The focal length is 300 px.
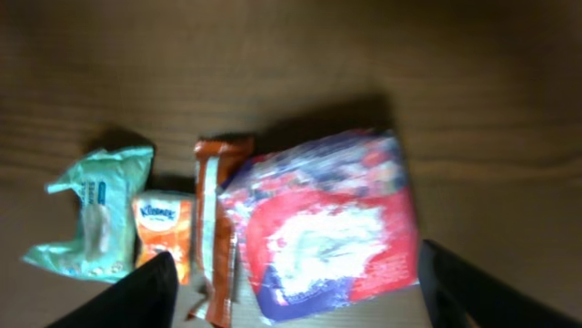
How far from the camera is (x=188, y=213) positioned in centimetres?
23.5

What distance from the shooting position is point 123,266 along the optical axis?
249mm

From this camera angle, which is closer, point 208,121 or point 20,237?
point 208,121

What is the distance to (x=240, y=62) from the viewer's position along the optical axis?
240 millimetres

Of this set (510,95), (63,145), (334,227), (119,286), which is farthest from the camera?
(63,145)

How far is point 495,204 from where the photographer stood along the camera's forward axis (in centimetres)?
25.3

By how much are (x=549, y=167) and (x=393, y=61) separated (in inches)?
6.32

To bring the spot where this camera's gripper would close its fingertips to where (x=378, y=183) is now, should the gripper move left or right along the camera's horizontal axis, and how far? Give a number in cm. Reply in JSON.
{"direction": "right", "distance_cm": 5.9}

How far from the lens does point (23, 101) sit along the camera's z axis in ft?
0.83

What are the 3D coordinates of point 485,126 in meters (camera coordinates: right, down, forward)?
(0.162, -0.030, 0.242)

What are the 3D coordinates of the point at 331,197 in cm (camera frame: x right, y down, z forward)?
(2.8, 2.3, 19.4)

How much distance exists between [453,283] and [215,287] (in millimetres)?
203

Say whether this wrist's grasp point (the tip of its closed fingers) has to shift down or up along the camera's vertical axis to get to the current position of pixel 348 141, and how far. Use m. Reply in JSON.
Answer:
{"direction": "up", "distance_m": 0.049}

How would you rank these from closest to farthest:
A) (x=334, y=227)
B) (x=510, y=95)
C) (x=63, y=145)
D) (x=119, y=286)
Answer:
(x=119, y=286), (x=334, y=227), (x=510, y=95), (x=63, y=145)

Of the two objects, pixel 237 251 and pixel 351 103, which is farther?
pixel 237 251

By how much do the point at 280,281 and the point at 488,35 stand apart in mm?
246

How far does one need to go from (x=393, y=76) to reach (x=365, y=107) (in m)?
0.03

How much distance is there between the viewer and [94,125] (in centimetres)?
25.4

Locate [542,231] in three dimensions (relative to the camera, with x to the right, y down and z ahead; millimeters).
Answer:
(223, 61, 256)

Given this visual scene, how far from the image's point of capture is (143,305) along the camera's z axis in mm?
73

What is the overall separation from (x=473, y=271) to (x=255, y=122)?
0.20 meters

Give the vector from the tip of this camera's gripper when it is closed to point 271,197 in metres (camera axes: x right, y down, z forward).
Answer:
(-0.011, -0.012, 0.102)

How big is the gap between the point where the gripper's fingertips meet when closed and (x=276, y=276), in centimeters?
12.1

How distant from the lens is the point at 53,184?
22.3 centimetres

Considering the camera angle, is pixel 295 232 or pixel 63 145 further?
pixel 63 145

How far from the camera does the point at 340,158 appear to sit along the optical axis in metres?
0.19
